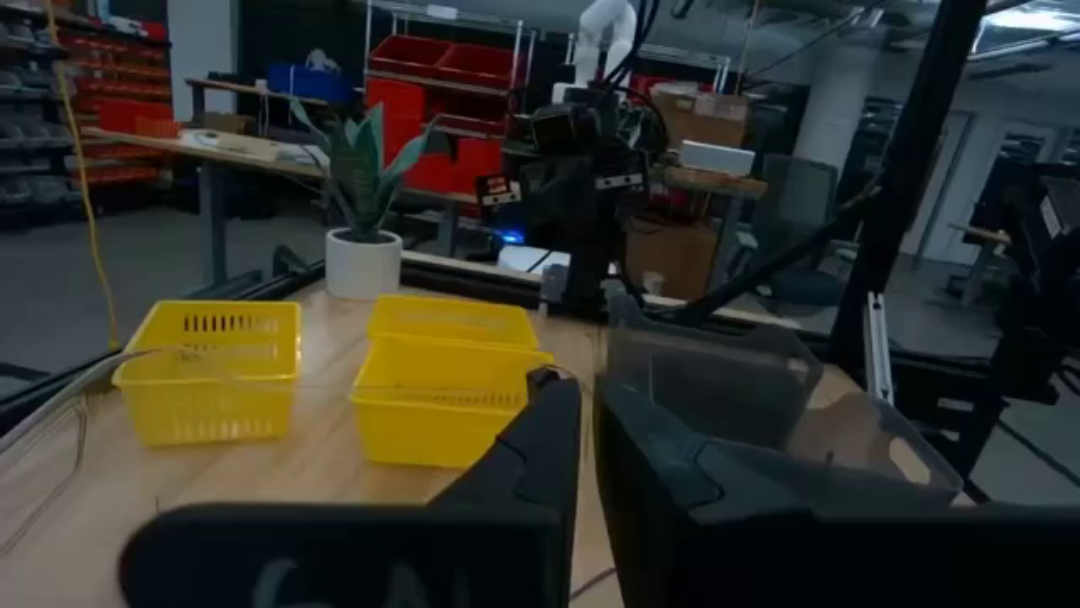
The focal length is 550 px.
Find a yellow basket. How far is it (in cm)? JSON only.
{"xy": [193, 406], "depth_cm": 36.6}
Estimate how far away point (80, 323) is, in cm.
216.4
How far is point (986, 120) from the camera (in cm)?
424.5
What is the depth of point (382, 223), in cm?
72.3
